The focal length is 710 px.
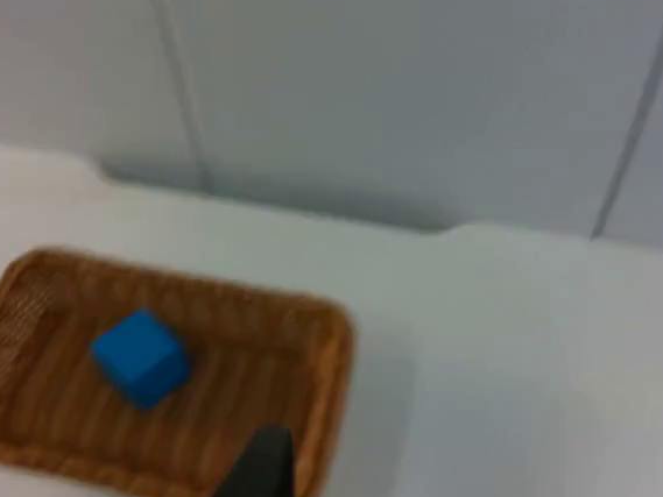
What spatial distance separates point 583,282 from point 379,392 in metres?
0.229

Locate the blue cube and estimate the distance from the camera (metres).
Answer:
(140, 356), 0.537 metres

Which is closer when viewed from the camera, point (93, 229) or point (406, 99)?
point (406, 99)

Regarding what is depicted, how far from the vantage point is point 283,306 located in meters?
0.568

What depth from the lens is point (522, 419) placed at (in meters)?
0.570

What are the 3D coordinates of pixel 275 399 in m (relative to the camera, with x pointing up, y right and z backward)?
(-0.123, -0.045, -0.570)

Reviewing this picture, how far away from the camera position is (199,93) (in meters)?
0.682

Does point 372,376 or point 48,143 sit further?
point 48,143

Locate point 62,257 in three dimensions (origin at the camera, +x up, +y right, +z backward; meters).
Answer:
(-0.008, -0.229, -0.607)

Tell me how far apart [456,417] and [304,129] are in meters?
0.303

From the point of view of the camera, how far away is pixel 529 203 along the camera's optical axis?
68.9cm

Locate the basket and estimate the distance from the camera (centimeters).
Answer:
(332,366), 53.4 centimeters

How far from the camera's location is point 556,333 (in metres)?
0.628

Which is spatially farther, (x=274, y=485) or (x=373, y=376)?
(x=373, y=376)

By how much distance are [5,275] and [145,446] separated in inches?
7.53

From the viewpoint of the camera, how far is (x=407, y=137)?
66.1 centimetres

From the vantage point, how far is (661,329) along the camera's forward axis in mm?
629

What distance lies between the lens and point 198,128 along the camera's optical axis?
72.0 centimetres

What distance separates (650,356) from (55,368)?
1.654 feet
